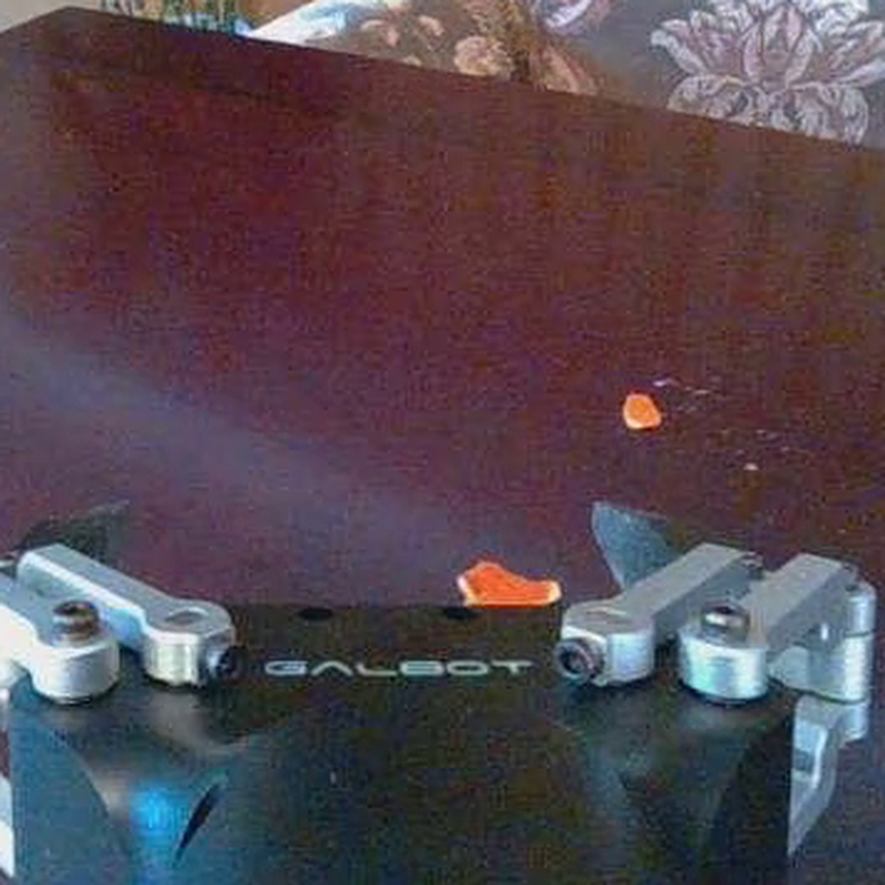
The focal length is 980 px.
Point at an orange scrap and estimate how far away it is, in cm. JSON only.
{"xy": [508, 582], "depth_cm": 23.9}
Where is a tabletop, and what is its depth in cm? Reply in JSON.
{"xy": [279, 267], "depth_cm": 37.1}
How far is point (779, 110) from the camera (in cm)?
123.9
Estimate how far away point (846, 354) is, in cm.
30.1
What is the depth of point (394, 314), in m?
0.339
